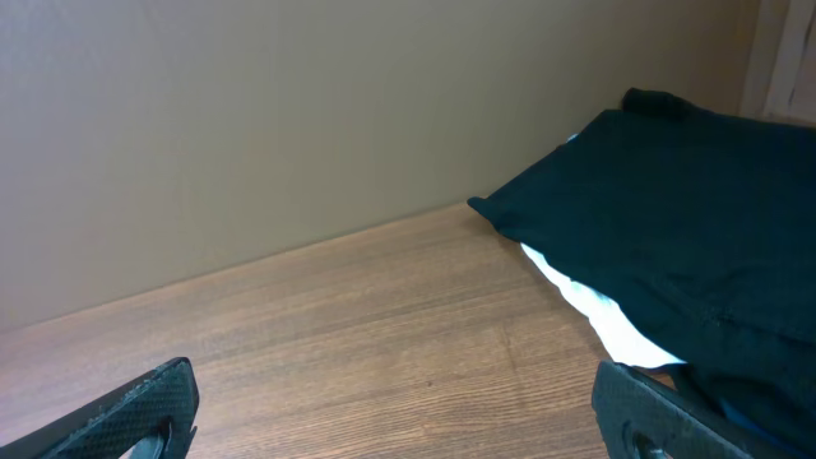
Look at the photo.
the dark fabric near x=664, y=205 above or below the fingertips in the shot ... above
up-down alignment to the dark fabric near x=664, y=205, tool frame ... down by 7.1 cm
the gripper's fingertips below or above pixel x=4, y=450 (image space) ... above
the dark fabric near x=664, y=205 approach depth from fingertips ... 29.1 cm
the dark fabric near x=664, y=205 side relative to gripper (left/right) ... right
